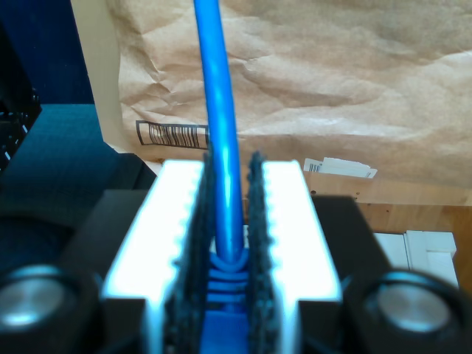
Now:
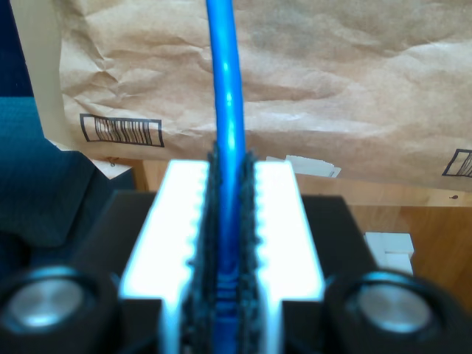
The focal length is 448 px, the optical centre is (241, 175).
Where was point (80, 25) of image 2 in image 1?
[137, 42]
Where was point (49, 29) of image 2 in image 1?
[110, 45]
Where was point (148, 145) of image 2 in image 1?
[195, 148]
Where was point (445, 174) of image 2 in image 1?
out of view
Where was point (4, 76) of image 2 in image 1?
[68, 86]
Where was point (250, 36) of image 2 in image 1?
[290, 48]
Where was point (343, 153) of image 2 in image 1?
[379, 155]
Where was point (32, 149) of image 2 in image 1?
[84, 148]
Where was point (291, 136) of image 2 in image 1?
[329, 140]
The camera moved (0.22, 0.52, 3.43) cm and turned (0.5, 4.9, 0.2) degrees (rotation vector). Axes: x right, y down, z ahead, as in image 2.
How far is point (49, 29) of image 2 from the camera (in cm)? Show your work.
Match in image 1: (110, 45)
Lens distortion: small
With the camera's turn undone = (110, 45) rotated by (-0.5, -4.9, -0.2) degrees = (67, 46)
Parallax in x = 67 - 49 = 18 px
Pixels from centre = 67 - 241 = -174 px
Depth = (focal length × move right - pixels from centre × move ahead) / parallax = (448 × 0.22 - (-174) × 3.43) / 18 = (98.56 - (-596.82)) / 18 = 695.38 / 18 = 38.6 cm
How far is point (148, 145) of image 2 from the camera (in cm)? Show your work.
Match in image 1: (195, 148)
Lens distortion: small
With the camera's turn undone = (195, 148) rotated by (-0.5, -4.9, -0.2) degrees = (156, 152)
Parallax in x = 156 - 148 = 8 px, too small to triangulate
Depth ≈ 44.8 cm
